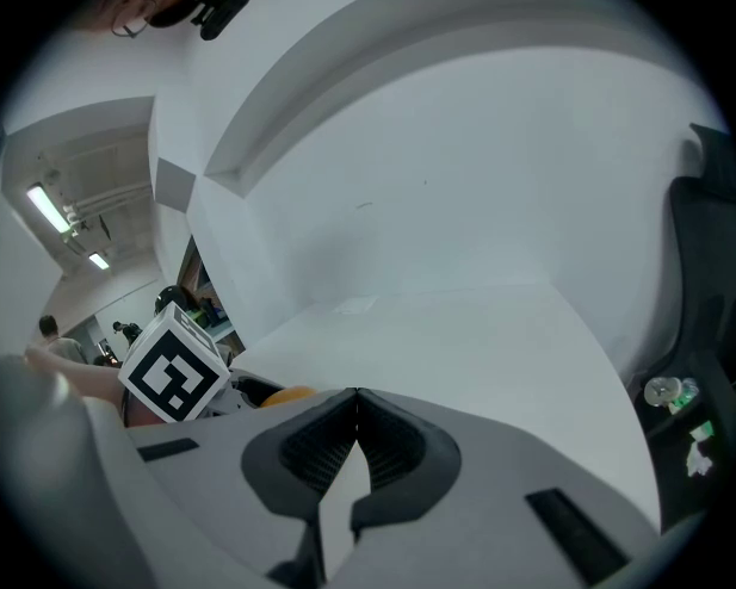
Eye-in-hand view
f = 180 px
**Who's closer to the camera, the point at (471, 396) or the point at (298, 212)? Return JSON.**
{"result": "point at (471, 396)"}

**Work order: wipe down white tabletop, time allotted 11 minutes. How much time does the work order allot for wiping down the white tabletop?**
11 minutes

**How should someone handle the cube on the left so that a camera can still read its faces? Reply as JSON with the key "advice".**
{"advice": "Keep fingers off the printed faces, and avoid scratching, smudging or covering them."}

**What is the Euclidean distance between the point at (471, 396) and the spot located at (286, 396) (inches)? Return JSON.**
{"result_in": 8.9}

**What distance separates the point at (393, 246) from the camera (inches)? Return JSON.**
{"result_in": 19.4}

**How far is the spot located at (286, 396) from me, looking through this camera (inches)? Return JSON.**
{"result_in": 7.5}

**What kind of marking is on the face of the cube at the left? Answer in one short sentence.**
It has a black-and-white square marker pattern, like a fiducial code.

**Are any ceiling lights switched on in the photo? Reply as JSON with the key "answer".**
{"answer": "yes"}

